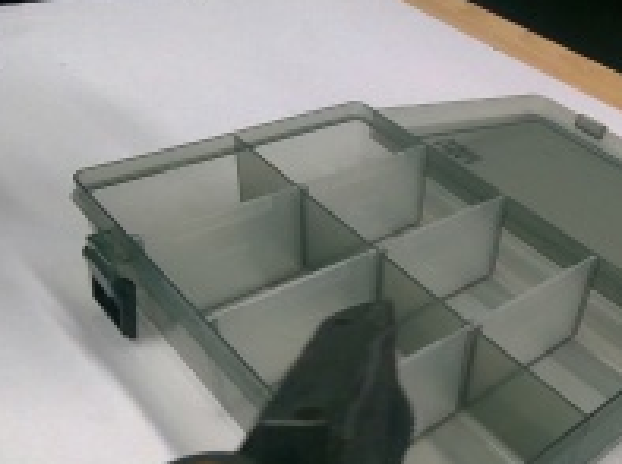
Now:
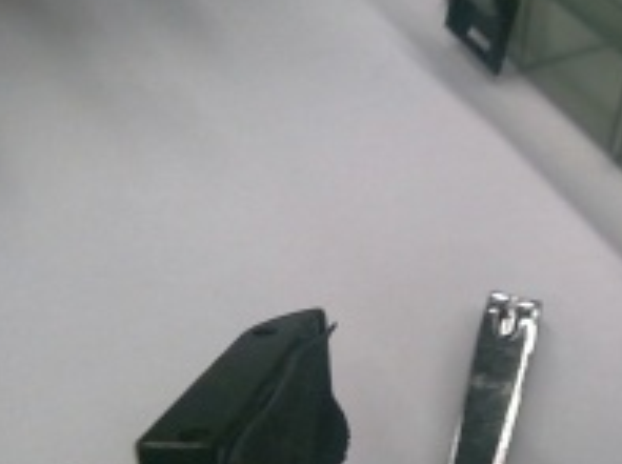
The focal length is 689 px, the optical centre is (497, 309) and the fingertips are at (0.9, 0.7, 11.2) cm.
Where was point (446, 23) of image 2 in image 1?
[93, 295]
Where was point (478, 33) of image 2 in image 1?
[110, 306]
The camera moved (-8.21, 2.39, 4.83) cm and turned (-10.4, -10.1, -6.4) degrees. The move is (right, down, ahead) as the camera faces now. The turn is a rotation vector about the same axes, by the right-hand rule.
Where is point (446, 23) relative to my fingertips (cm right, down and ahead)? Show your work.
Match in image 1: (93, 295)
Lens distortion: small
Without the rotation = (93, 295) rotated by (10.4, 10.1, 6.4) degrees = (245, 138)
Shift in x = 245 − 446 = -201 px
Pixels from centre = 245 − 497 = -252 px
Depth = (focal length × move right − pixels from centre × move ahead) ÷ shift = (689 × (-8.21) − (-252) × 4.83) ÷ (-201) = (-5656.69 − (-1217.16)) ÷ (-201) = -4439.53 ÷ (-201) = 22.1 cm
Right of the camera = (x − centre x) × depth ÷ focal length = (446 − 497) × 22.1 ÷ 689 = -1.6 cm
Down from the camera = (y − centre y) × depth ÷ focal length = (23 − 309) × 22.1 ÷ 689 = -9.2 cm
Offset = (right, down, depth) − fingertips = (-1.6, -9.2, 22.1) − (0.9, 0.7, 11.2) = (-2.5, -9.9, 10.9) cm
If I closed now, would that point be between the fingertips? no
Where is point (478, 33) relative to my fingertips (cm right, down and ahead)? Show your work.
Match in image 1: (110, 306)
Lens distortion: small
Without the rotation = (110, 306) rotated by (10.4, 10.1, 6.4) degrees = (260, 150)
Shift in x = 260 − 478 = -218 px
Pixels from centre = 260 − 497 = -237 px
Depth = (focal length × move right − pixels from centre × move ahead) ÷ shift = (689 × (-8.21) − (-237) × 4.83) ÷ (-218) = (-5656.69 − (-1144.71)) ÷ (-218) = -4511.98 ÷ (-218) = 20.7 cm
Right of the camera = (x − centre x) × depth ÷ focal length = (478 − 497) × 20.7 ÷ 689 = -0.6 cm
Down from the camera = (y − centre y) × depth ÷ focal length = (33 − 309) × 20.7 ÷ 689 = -8.3 cm
Offset = (right, down, depth) − fingertips = (-0.6, -8.3, 20.7) − (0.9, 0.7, 11.2) = (-1.5, -9.0, 9.5) cm
If I closed now, would that point be between the fingertips? no
